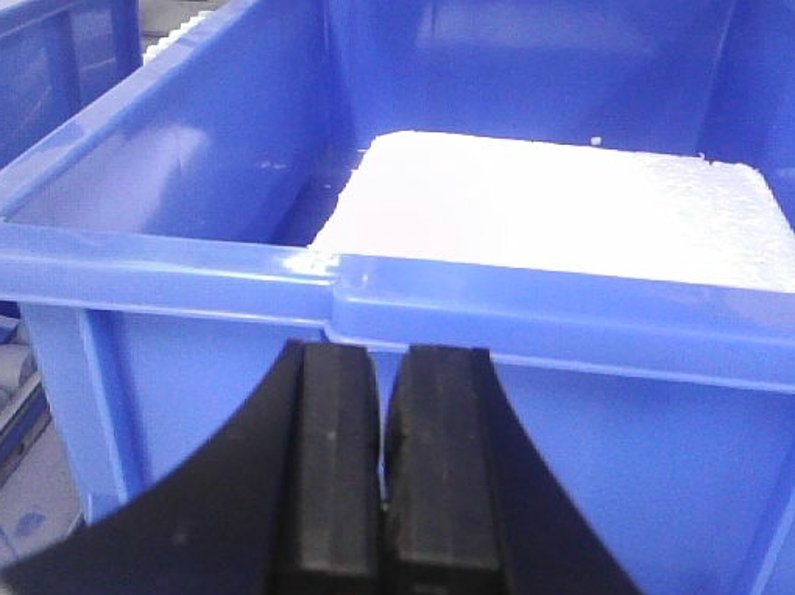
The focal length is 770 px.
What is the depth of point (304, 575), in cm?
7.4
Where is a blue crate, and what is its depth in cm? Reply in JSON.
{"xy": [396, 310], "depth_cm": 18.0}
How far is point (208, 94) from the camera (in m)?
0.370
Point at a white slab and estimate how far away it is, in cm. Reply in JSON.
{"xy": [568, 207], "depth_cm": 42.9}
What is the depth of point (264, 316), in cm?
19.4
